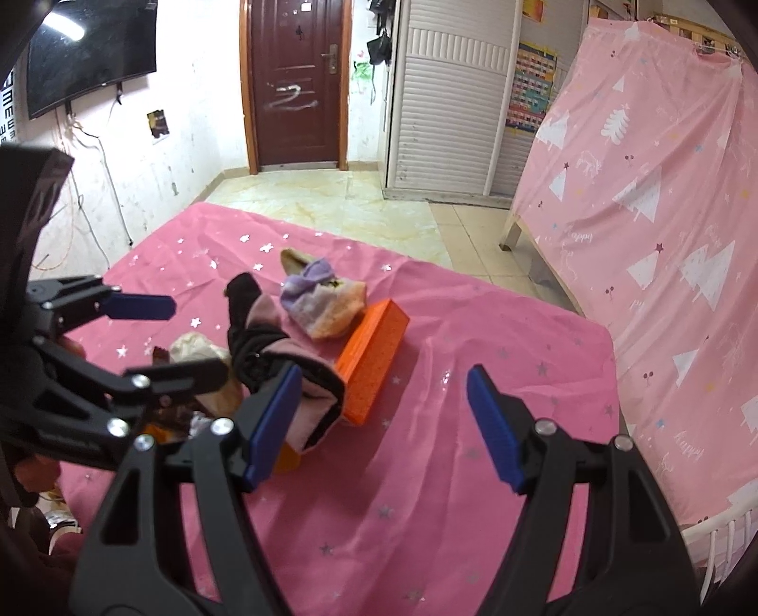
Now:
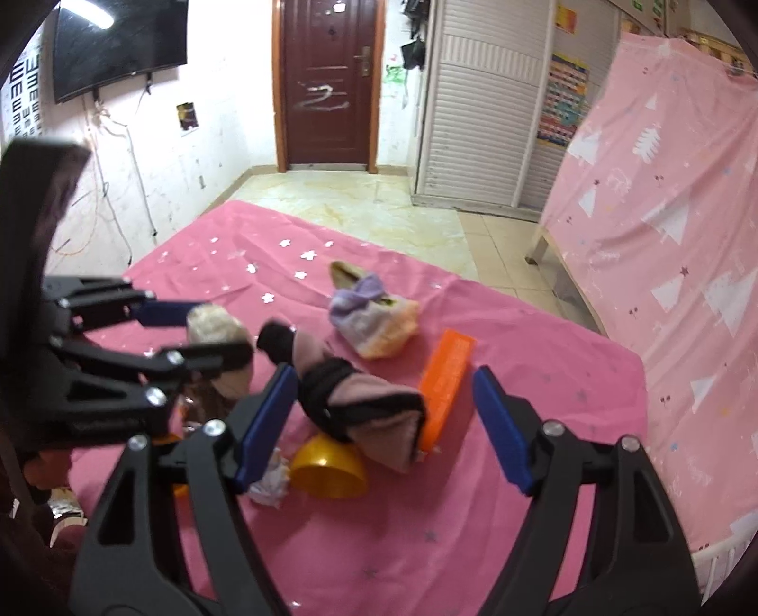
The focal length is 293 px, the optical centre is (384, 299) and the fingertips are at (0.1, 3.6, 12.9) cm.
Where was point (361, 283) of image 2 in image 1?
[309, 268]
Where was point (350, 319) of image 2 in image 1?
[299, 302]
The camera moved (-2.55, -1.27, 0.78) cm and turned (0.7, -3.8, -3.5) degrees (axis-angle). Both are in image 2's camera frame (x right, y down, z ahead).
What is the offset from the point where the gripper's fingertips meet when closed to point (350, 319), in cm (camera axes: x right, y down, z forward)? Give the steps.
Same point in image 1: (299, 302)
Lens distortion: too large to triangulate
Depth ≈ 21.1 cm
Right of the camera = (x − centre x) × depth / focal length = (350 − 384) × 21.1 / 293 = -2.4 cm
Down from the camera = (y − centre y) × depth / focal length = (319 − 299) × 21.1 / 293 = 1.4 cm
From the fingertips = (right, down, depth) − fingertips = (-2.4, 1.4, 21.1) − (0.1, 3.6, 12.9) = (-2.5, -2.2, 8.2) cm
Between the fingers? no
